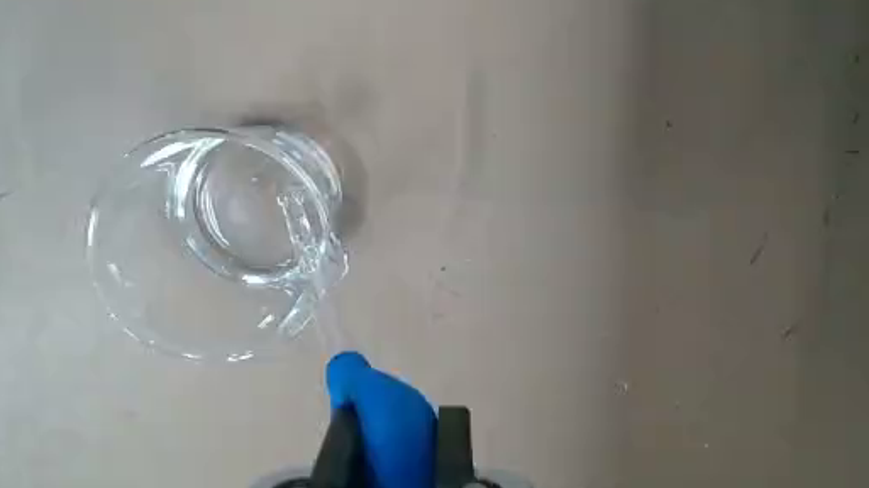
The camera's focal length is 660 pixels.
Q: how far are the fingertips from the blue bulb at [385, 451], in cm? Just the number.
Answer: 1.9
